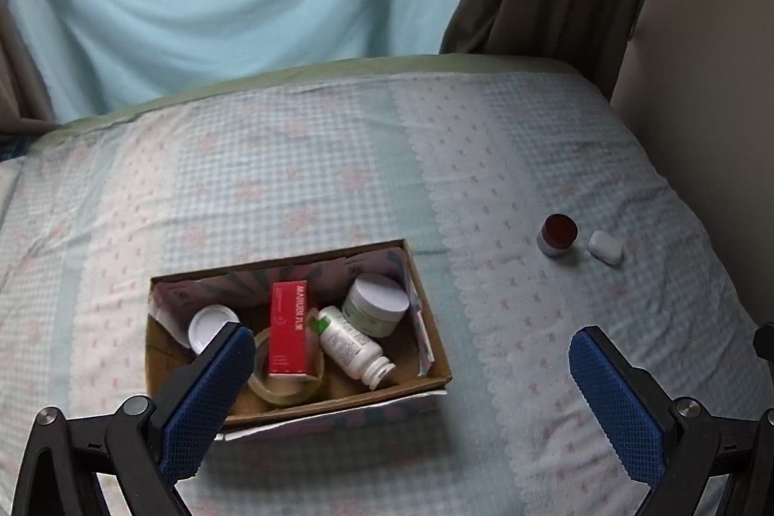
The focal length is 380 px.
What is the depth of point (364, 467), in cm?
35.4
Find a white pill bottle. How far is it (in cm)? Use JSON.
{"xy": [353, 345], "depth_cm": 39.4}
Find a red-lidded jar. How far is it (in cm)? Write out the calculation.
Location: (557, 233)
Edge pixels: (548, 257), (566, 215)
Size in the image = √((566 - 548)² + (257 - 215)²) = 46 px
Physical size ≈ 6.7 cm
Distance from the camera = focal length · physical size / size in the image = 380 · 6.7 / 46 = 55.3 cm
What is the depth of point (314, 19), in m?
0.881
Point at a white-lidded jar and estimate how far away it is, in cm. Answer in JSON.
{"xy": [376, 303], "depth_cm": 40.0}
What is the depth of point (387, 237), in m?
0.530
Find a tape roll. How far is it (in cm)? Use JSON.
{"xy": [286, 384], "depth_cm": 37.0}
